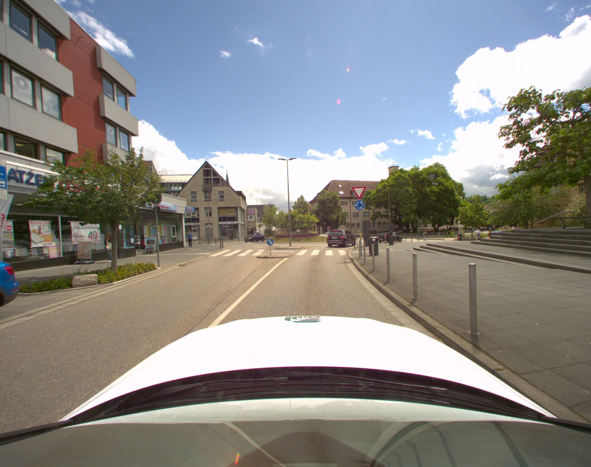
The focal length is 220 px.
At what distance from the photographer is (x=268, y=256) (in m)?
13.0

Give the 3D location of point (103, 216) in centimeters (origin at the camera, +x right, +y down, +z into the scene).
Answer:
(-748, -61, 844)

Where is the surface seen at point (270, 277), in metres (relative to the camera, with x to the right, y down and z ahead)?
(-0.99, 1.53, 7.56)

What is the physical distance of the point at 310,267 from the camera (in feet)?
31.2

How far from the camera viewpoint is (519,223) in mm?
26930

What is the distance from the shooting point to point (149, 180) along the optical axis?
33.9 feet

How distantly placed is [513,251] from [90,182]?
58.4 feet

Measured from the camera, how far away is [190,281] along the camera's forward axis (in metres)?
7.39

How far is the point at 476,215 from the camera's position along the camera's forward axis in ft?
104

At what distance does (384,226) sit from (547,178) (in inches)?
2522

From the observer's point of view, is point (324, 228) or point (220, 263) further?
point (324, 228)

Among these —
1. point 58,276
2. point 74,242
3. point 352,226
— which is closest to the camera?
point 58,276

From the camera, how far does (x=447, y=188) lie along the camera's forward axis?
48.4 m

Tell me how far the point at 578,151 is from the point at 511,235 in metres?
4.64

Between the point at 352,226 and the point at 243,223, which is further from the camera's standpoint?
the point at 352,226

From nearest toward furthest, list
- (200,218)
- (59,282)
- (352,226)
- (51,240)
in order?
(59,282) → (51,240) → (200,218) → (352,226)

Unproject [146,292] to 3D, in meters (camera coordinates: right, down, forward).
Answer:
(-4.30, 1.66, 6.19)

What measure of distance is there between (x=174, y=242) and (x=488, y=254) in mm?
23623

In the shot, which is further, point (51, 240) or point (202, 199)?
point (202, 199)

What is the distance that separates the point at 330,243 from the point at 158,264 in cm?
1498

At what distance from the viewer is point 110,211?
8309mm

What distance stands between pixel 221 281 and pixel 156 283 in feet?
7.27

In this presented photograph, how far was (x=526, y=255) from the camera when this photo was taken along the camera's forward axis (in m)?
7.87
